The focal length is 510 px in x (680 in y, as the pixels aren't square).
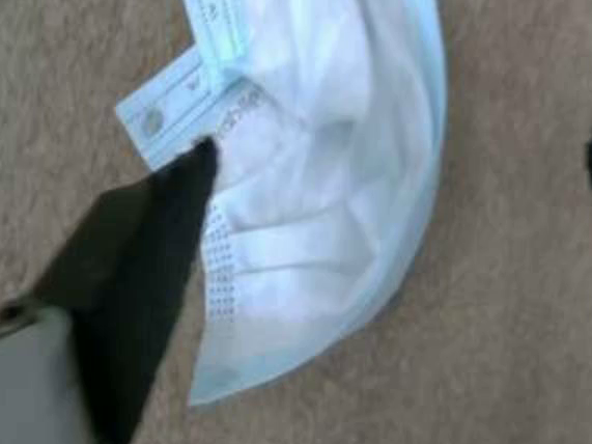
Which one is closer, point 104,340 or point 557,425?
point 104,340

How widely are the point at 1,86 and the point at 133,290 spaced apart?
12.9 cm

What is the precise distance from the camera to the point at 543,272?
0.173 m

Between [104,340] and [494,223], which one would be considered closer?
[104,340]

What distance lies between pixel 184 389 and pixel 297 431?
0.122ft

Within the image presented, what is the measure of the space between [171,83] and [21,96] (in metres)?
0.050

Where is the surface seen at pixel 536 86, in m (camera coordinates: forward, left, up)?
(0.181, -0.092, 0.039)

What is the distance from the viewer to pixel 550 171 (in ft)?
0.582

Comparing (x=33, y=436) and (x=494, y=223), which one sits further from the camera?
(x=494, y=223)

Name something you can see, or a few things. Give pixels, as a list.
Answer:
- face mask (325, 134)

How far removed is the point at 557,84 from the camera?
181 mm

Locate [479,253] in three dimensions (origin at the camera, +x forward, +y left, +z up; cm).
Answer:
(17.4, -6.5, -0.9)

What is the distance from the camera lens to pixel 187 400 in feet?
0.559

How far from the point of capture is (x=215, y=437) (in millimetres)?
169

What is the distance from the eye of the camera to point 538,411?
16.7 centimetres

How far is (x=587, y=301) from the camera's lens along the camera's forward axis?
0.172m

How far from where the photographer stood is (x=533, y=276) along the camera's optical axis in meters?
0.173

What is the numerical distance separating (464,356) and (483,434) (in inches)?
0.77
